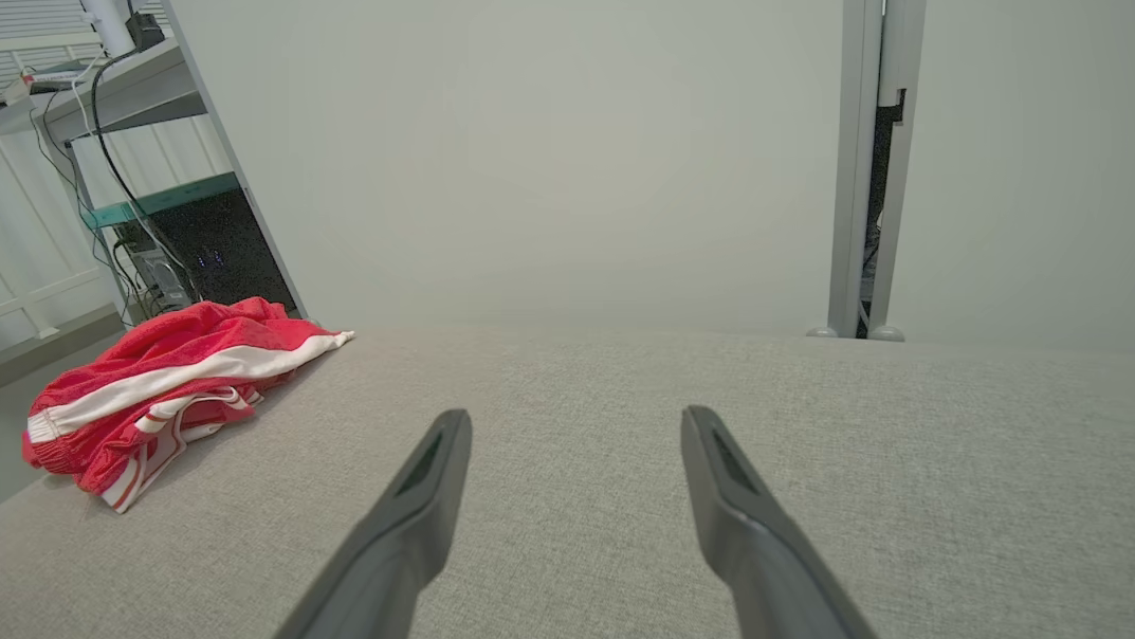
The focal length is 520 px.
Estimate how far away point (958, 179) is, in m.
0.510
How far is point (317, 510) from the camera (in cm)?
30.0
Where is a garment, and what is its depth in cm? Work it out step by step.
Pixel: (162, 383)
Opposite edges: (137, 327), (215, 432)
Span in pixels = √((215 - 137)² + (432 - 327)²) = 131 px
Actual span ≈ 9.8 cm
Distance from the camera = focal length × actual span / span in pixels = 520 × 9.8 / 131 = 38.9 cm
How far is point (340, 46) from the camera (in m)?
0.705
